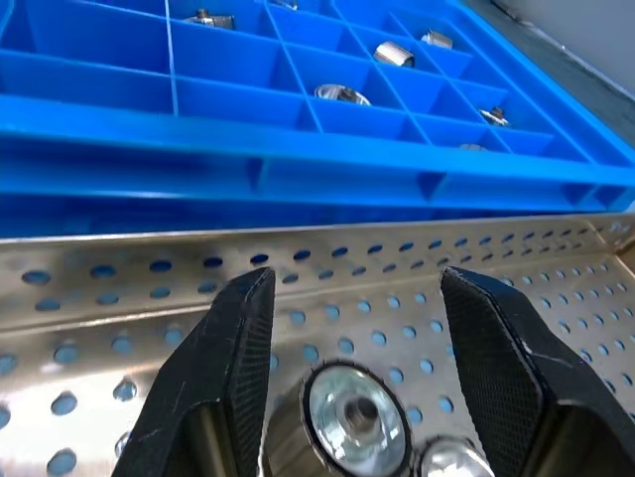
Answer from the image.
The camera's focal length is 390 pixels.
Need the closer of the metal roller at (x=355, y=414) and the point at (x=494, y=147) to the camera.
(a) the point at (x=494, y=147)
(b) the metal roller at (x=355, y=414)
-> b
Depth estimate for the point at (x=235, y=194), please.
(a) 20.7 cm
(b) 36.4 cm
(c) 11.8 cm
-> c
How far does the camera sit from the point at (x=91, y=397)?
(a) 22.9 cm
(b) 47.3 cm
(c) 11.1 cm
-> c
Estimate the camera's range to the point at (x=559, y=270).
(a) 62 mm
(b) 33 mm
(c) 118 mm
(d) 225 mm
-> d
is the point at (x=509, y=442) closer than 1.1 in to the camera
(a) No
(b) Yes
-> a
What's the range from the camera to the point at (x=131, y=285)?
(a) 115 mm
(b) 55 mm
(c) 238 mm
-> a
